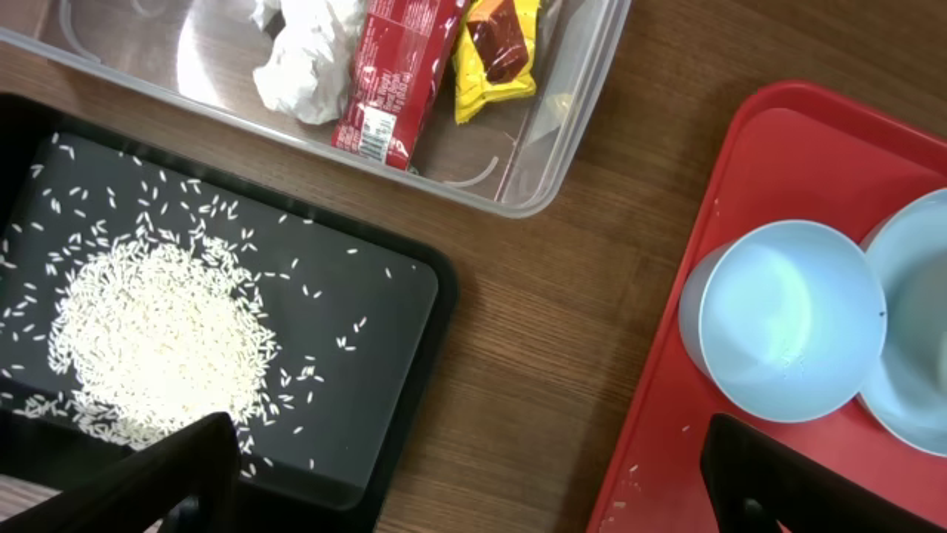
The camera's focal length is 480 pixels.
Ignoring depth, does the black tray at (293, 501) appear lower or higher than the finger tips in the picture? The black tray at (293, 501) is lower in the picture.
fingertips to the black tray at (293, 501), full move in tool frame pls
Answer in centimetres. In the end effector's own frame, reaching the black tray at (293, 501) takes a move of 11.1 cm left, 18.5 cm down and 12.9 cm forward.
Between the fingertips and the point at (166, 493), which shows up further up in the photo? In the photo, the fingertips appear further up.
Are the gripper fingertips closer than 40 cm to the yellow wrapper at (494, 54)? yes
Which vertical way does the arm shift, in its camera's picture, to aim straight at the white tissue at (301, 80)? For the fingers to point right at the white tissue at (301, 80), the wrist-cam view says move up.
